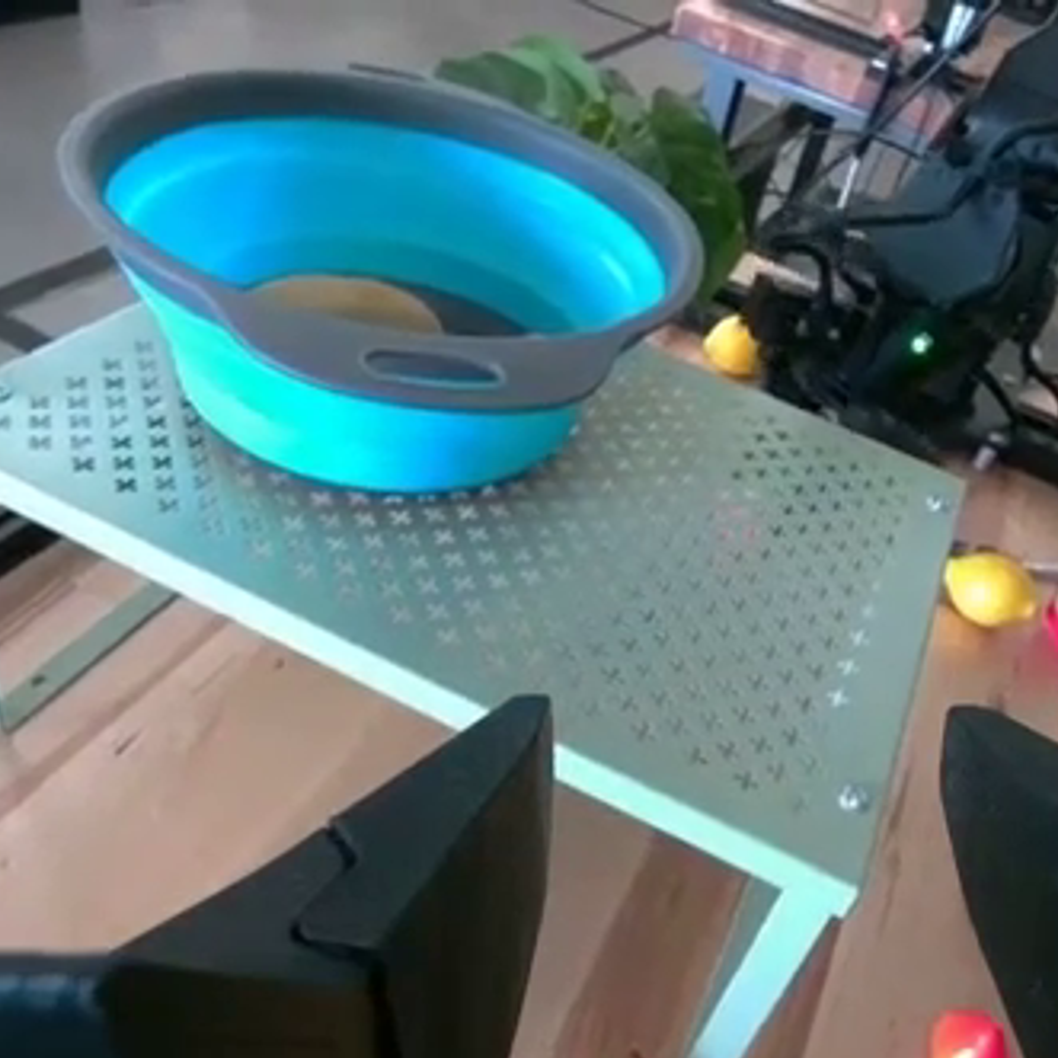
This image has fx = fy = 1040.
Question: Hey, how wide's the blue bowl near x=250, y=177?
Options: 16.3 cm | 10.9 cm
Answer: 16.3 cm

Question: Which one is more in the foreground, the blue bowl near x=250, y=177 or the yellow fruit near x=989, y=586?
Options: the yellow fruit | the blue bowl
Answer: the blue bowl

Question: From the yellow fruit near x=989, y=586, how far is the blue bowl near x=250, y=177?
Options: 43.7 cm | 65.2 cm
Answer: 43.7 cm

